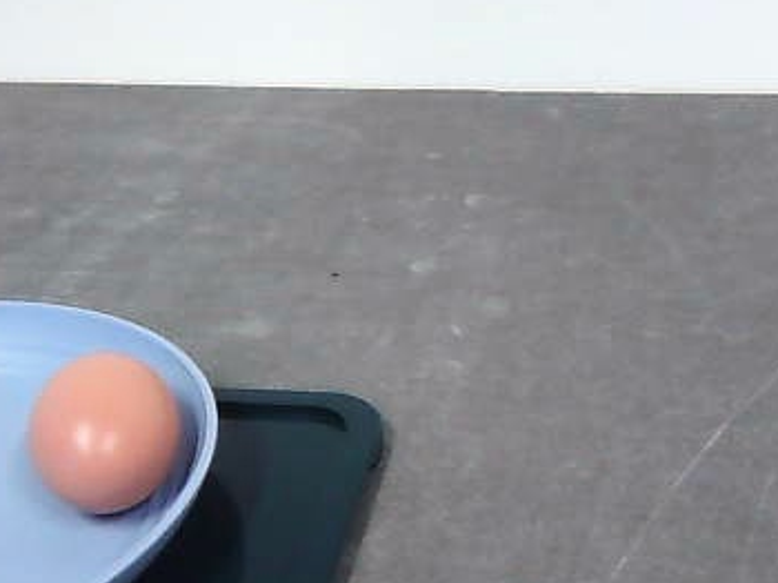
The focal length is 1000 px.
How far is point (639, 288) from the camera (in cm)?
45.3
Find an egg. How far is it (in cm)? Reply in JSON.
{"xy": [105, 423], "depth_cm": 29.4}
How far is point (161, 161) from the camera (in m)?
0.59
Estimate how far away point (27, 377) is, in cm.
36.5
